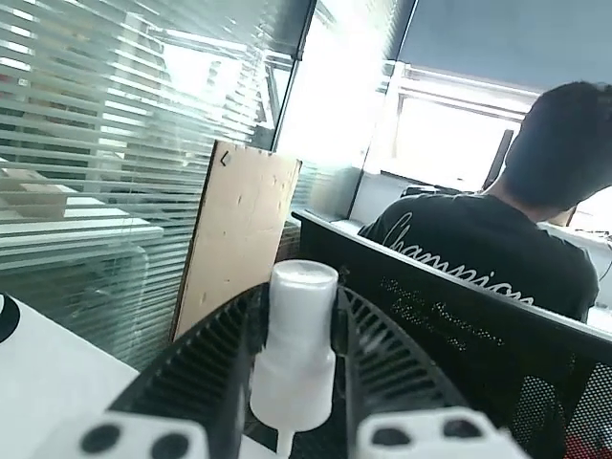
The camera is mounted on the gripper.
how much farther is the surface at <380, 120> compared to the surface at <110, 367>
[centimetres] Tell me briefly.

169.8 cm more distance.

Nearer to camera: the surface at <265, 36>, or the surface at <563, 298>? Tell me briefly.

The surface at <563, 298> is nearer.

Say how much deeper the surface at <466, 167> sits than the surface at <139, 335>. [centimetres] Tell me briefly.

The surface at <466, 167> is farther by 86.9 cm.

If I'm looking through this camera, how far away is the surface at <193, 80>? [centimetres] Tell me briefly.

Close to 106.7 cm.

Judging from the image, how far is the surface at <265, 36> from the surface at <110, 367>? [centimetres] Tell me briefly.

Just about 102.2 cm.

